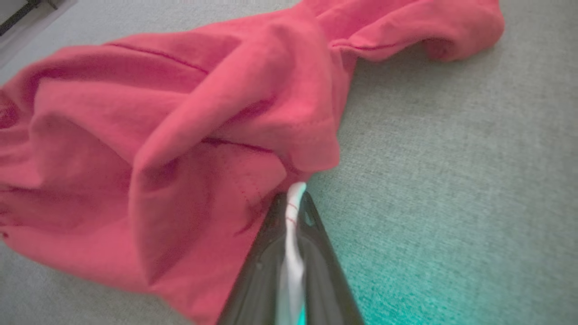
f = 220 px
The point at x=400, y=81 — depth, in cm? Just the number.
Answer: 13.1
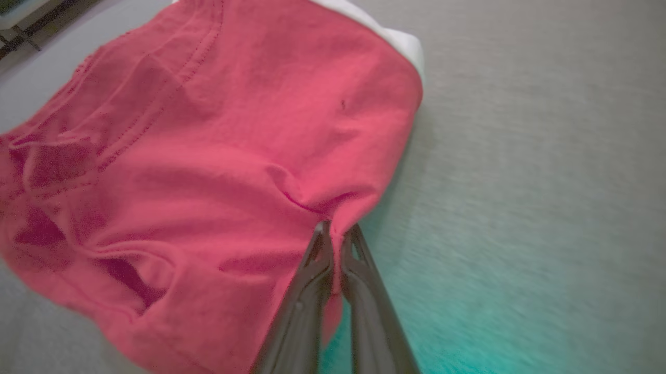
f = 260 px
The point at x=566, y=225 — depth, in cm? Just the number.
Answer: 10.0
